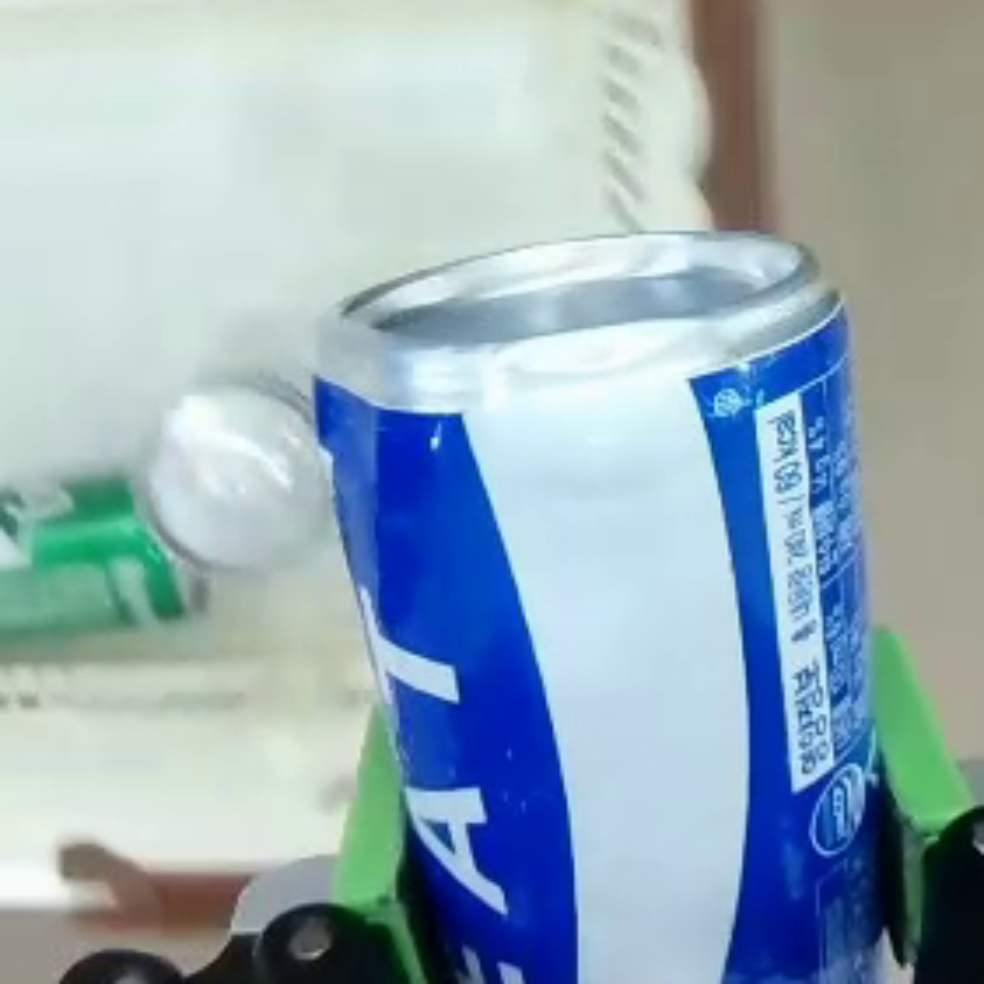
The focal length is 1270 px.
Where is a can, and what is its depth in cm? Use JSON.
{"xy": [590, 439], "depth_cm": 9.7}
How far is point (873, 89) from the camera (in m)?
0.468
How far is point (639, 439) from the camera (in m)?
0.098
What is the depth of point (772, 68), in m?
0.463
